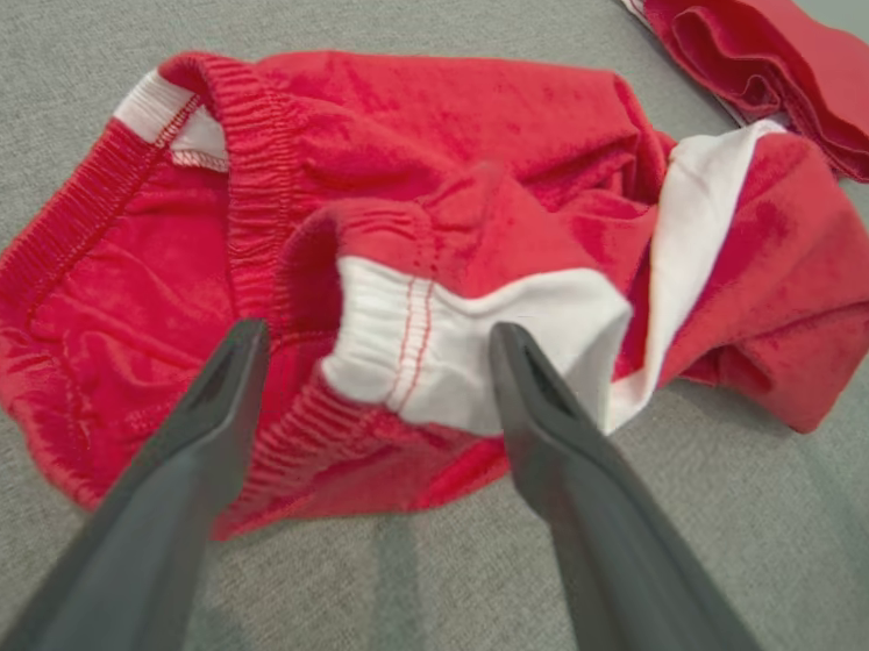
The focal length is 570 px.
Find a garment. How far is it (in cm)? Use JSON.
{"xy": [387, 202], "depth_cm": 10.7}
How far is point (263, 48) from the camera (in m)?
0.232
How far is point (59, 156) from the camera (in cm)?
18.0
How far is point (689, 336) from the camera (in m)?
0.155
